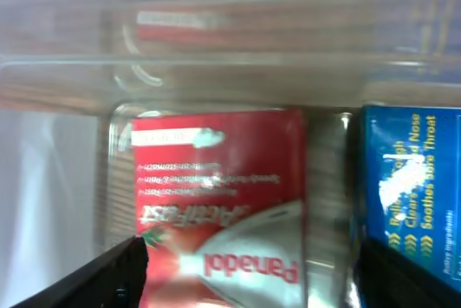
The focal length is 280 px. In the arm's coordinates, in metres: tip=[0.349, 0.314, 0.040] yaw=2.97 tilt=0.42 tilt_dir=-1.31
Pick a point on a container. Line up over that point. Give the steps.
Container: pixel (233, 66)
Going straight down, the gripper lands at: (266, 214)
Gap right in the picture ≈ -0.018 m
Gap up in the picture ≈ 0.075 m
Picture right, in the arm's axes = (cos(yaw), sin(yaw)) = (cos(2.97), sin(2.97)) = (-0.985, 0.171)
Picture up, in the arm's axes = (-sin(yaw), cos(yaw)) = (-0.171, -0.985)
Move = gap right × picture right + gap up × picture up = -0.018 × (-0.985, 0.171) + 0.075 × (-0.171, -0.985) = (0.005, -0.077) m
Target = tip + move = (0.349, 0.314) + (0.005, -0.077) = (0.354, 0.237) m
Distance to move = √(0.005² + (-0.077)²) = 0.077 m
Lined up to begin with (within 0.02 m)? 0.077 ≥ 0.02, so no
